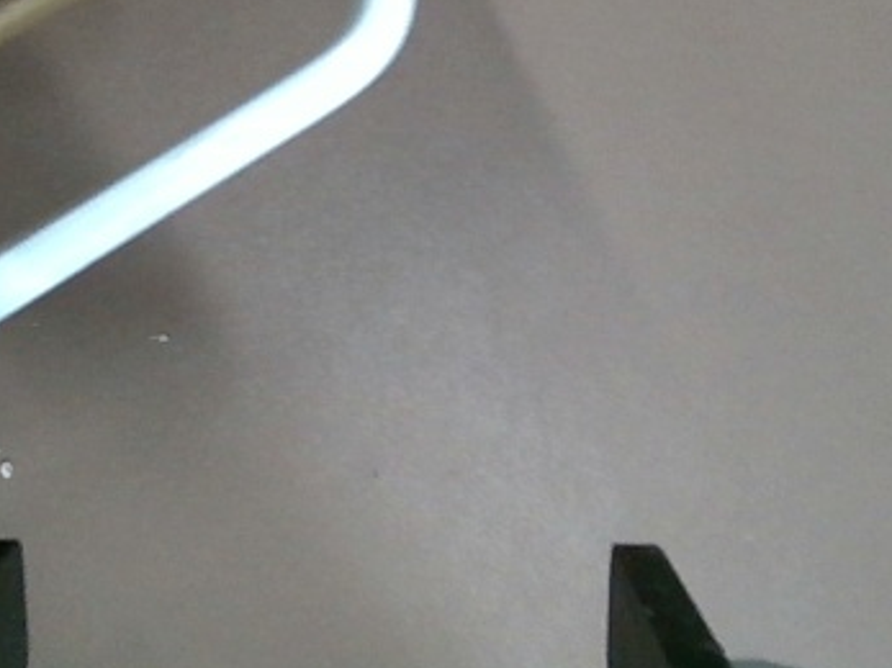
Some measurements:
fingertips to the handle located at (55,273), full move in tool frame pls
Left 76 millimeters, up 44 millimeters, forward 112 millimeters.

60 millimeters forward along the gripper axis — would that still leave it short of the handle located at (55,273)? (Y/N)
Y.

